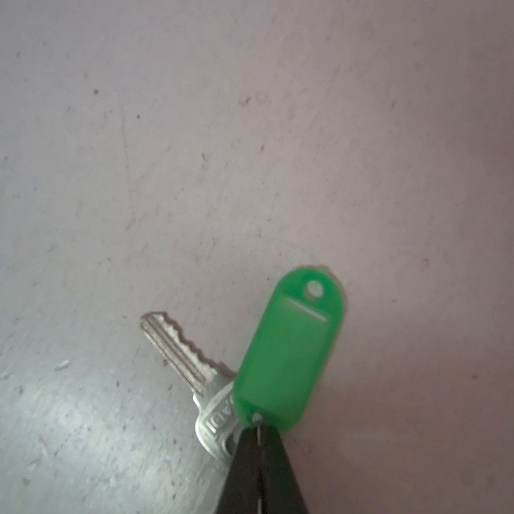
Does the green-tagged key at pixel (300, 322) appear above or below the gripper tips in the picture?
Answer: Above.
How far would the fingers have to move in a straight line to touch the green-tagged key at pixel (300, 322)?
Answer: 3.5 centimeters.
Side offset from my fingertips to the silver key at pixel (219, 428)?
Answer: 1.3 centimeters left.
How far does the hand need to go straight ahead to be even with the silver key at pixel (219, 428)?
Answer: 0.9 centimeters.
